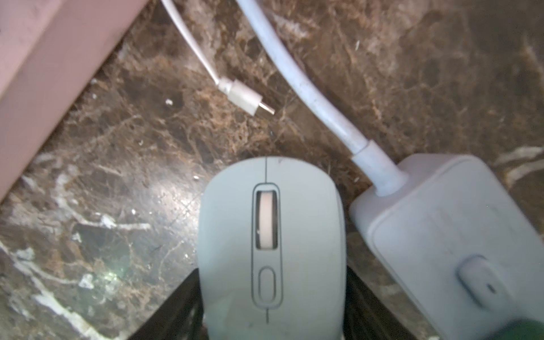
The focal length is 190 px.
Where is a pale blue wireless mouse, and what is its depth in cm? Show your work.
Position in the image: (271, 235)
Opposite edges: (197, 248), (345, 248)
Apparent size = 345 − 197 = 148 px
Real size ≈ 5.5 cm
Depth = focal length × real size / apparent size = 190 × 5.5 / 148 = 7.1 cm
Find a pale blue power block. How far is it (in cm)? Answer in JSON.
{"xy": [441, 235], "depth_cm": 6.4}
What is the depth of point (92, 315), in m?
0.11
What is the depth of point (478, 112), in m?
0.08
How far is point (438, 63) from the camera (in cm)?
8.2
